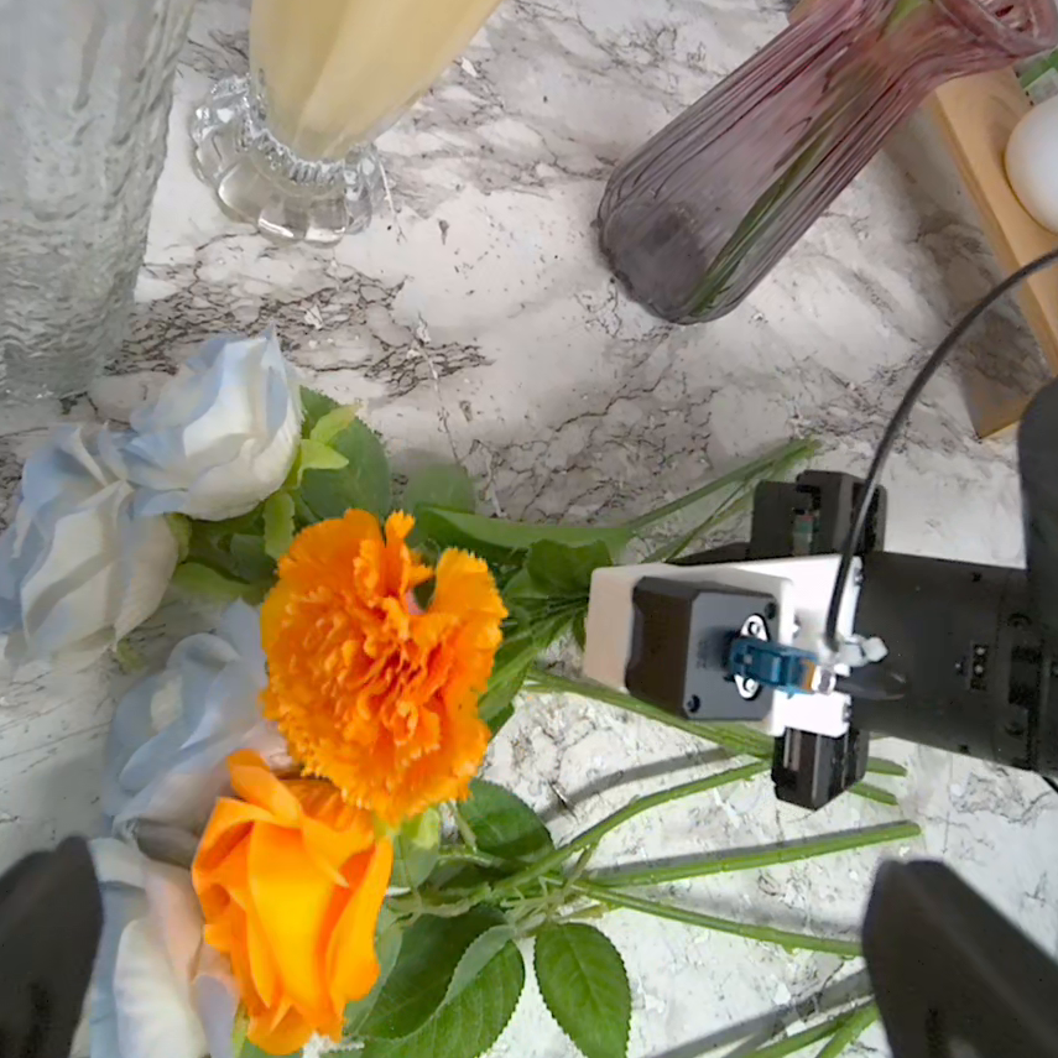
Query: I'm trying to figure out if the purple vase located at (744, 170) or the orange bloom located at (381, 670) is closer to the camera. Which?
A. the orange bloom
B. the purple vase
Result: A.
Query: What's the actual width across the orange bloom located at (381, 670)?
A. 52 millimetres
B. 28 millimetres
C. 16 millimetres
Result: A.
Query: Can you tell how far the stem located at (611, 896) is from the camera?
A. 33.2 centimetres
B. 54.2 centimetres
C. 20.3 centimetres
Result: A.
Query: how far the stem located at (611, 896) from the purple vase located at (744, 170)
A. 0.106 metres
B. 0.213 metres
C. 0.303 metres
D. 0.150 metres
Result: C.
